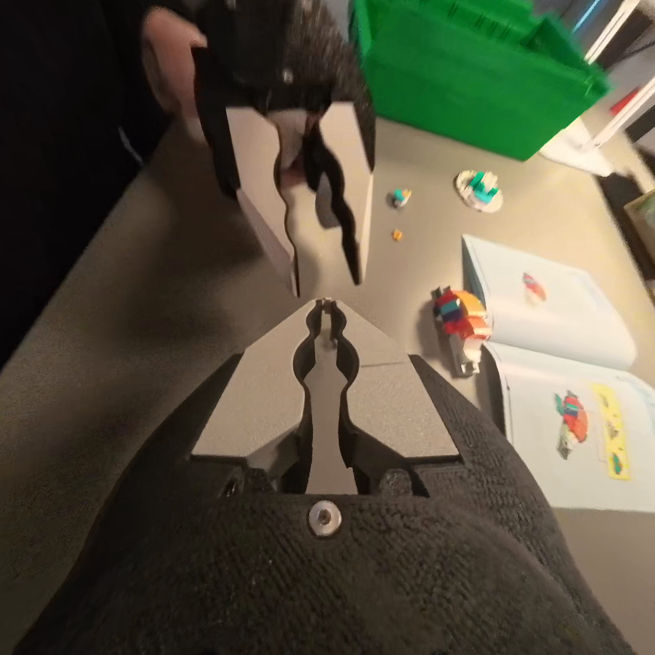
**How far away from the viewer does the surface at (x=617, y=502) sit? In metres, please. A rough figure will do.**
0.21 m

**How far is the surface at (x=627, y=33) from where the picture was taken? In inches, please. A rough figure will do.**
42 in

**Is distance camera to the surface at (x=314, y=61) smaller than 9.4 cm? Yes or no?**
no

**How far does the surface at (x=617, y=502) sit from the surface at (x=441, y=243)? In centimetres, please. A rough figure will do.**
26 cm

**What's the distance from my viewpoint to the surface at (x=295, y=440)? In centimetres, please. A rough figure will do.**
7 cm

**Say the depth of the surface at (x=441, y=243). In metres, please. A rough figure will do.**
0.28 m

